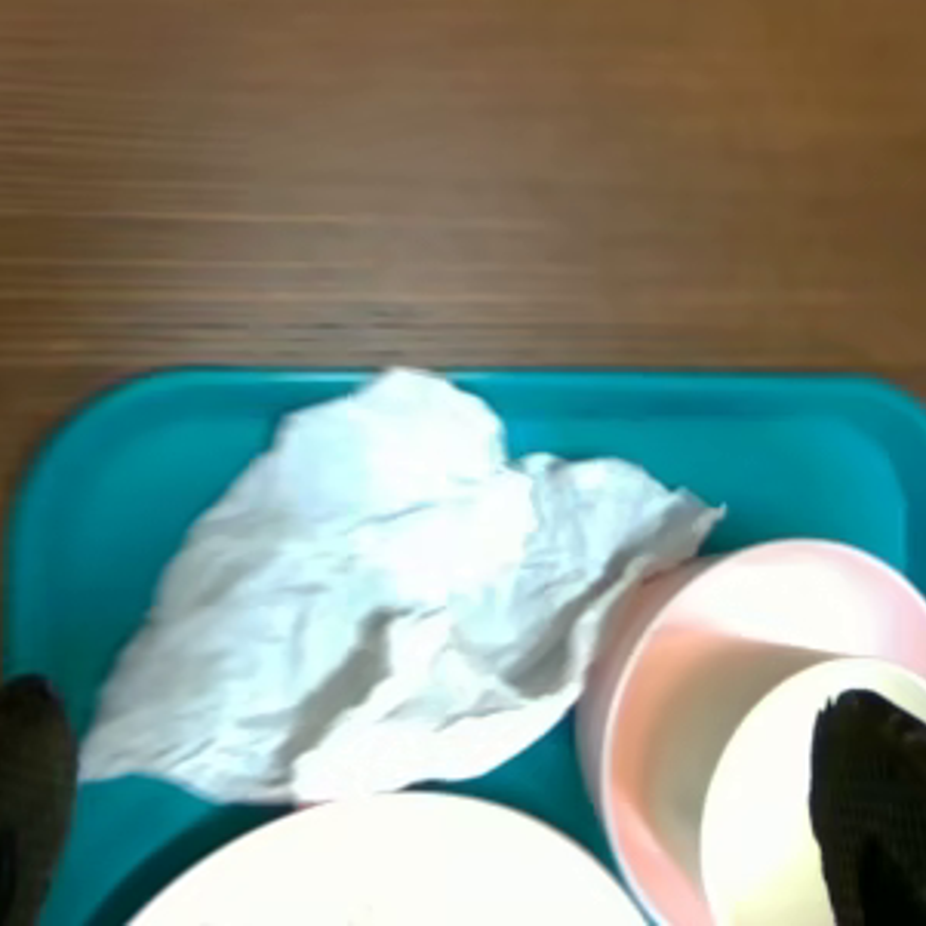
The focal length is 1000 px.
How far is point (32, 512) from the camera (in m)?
0.27
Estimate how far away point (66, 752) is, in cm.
9.5
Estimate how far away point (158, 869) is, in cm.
27.6
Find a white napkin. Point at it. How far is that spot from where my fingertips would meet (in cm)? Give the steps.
Where the fingertips would meet: pixel (441, 730), depth ≈ 9.5 cm
White napkin: pixel (401, 573), depth ≈ 27.4 cm
Ahead = object depth − fingertip depth = 27.4 − 9.5 = 17.9 cm
Right of the fingertips ≈ -1.3 cm
Down from the fingertips ≈ 2.0 cm
Total distance = √(ahead² + right² + down²) = √(17.9² + (-1.3)² + 2.0²) = 18.1 cm
